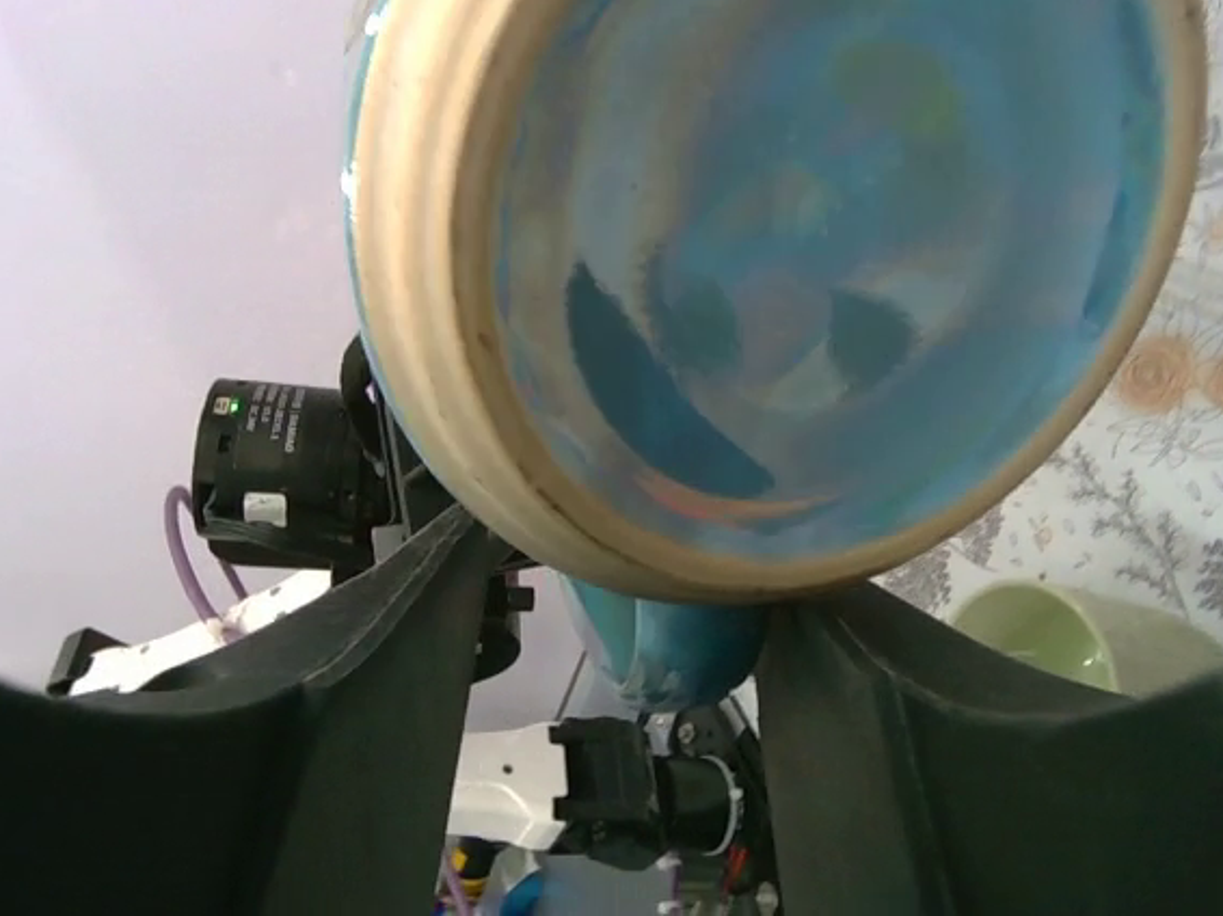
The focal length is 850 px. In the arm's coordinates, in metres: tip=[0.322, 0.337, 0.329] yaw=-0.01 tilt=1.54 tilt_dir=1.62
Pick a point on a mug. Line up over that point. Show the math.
Mug: at (1107, 655)
Spot straight below the gripper: right of the image
Gap right in the image ≈ -0.063 m
Gap up in the image ≈ 0.031 m
Image right, in the arm's axes = (cos(yaw), sin(yaw)) = (cos(-0.01), sin(-0.01)) = (1.000, -0.010)
Image up, in the arm's axes = (-sin(yaw), cos(yaw)) = (0.010, 1.000)
Move = gap right * image right + gap up * image up = -0.063 * (1.000, -0.010) + 0.031 * (0.010, 1.000) = (-0.063, 0.032) m
New position = tip + move = (0.322, 0.337) + (-0.063, 0.032) = (0.259, 0.369) m
Distance to move = sqrt((-0.063)^2 + 0.032^2) = 0.071 m
Lined up already (within 0.02 m)? 0.071 >= 0.02, so no
